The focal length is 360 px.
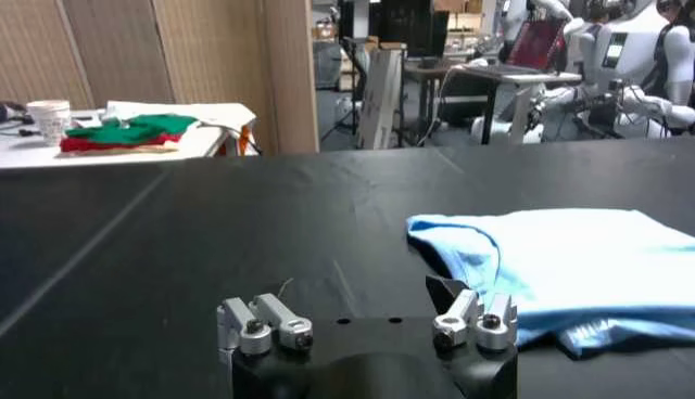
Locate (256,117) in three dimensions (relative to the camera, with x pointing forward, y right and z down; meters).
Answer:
(1.987, -0.515, -0.464)

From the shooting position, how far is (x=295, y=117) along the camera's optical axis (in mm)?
1680

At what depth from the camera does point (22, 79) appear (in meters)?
1.683

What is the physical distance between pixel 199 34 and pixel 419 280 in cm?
173.7

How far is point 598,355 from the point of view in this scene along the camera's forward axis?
0.306 m

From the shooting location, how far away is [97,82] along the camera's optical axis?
179.0 cm

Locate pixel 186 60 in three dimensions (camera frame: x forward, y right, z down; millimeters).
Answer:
(1679, -773, -666)

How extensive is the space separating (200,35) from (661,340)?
6.307ft

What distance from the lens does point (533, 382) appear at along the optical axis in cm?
28.3

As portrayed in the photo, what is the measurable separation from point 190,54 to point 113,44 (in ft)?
1.178

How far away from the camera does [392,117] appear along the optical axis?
101.15 inches

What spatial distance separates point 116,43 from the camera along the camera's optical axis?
5.424 ft

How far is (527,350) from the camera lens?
12.27 inches

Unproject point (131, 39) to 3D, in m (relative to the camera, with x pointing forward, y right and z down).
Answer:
(1.612, -0.992, -0.736)

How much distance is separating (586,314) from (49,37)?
7.689 feet

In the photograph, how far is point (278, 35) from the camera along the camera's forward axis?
5.467 ft

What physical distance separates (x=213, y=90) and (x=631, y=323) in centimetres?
188.5

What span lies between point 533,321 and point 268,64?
1.816 m
